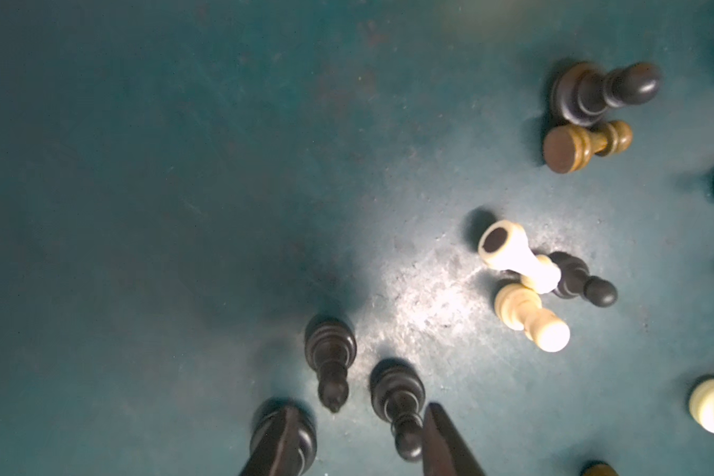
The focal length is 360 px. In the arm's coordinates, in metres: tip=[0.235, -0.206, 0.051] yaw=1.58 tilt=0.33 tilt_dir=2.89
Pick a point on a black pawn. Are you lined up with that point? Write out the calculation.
Black pawn: pixel (330, 342)
Where the gripper would land: (351, 366)
Gap right in the image ≈ -0.008 m
Gap up in the image ≈ 0.010 m
Image right, in the arm's axes = (cos(yaw), sin(yaw)) = (cos(1.58), sin(1.58)) = (-0.009, 1.000)
Image up, in the arm's axes = (-sin(yaw), cos(yaw)) = (-1.000, -0.009)
Move = gap right × image right + gap up × image up = -0.008 × (-0.009, 1.000) + 0.010 × (-1.000, -0.009) = (-0.010, -0.008) m
Goal = tip + move = (0.235, -0.206) + (-0.010, -0.008) = (0.225, -0.214) m
Length of the move = √((-0.010)² + (-0.008)²) = 0.013 m
Lined up (within 0.02 m)? 0.013 < 0.02, so yes
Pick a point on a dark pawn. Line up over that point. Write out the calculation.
Dark pawn: pixel (579, 283)
Where the gripper would land: (351, 366)
Gap right in the image ≈ 0.082 m
Gap up in the image ≈ 0.027 m
Image right, in the arm's axes = (cos(yaw), sin(yaw)) = (cos(1.58), sin(1.58)) = (-0.009, 1.000)
Image up, in the arm's axes = (-sin(yaw), cos(yaw)) = (-1.000, -0.009)
Move = gap right × image right + gap up × image up = 0.082 × (-0.009, 1.000) + 0.027 × (-1.000, -0.009) = (-0.028, 0.082) m
Goal = tip + move = (0.235, -0.206) + (-0.028, 0.082) = (0.207, -0.124) m
Length of the move = √((-0.028)² + 0.082²) = 0.087 m
Lined up before the move (within 0.02 m)? 0.087 ≥ 0.02, so no
